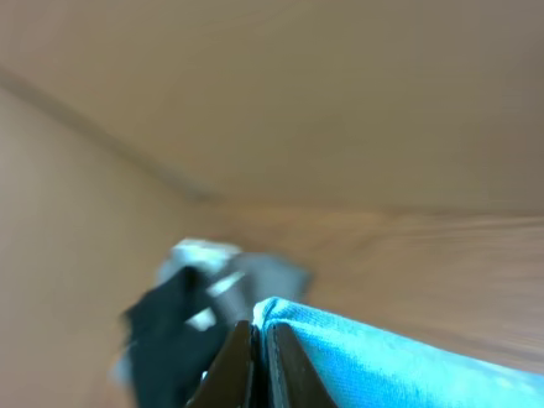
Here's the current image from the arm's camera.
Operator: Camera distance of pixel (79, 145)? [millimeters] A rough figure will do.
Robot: 784
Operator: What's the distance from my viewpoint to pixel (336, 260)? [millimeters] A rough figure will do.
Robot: 628
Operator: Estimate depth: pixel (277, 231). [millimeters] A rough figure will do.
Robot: 745
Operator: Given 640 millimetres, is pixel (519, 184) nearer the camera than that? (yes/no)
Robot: Yes
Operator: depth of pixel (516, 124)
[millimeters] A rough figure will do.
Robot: 363
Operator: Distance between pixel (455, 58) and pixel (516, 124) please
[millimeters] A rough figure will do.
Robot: 96
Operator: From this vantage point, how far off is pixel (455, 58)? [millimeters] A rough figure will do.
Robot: 319
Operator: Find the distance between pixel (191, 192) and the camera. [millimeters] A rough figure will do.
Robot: 935
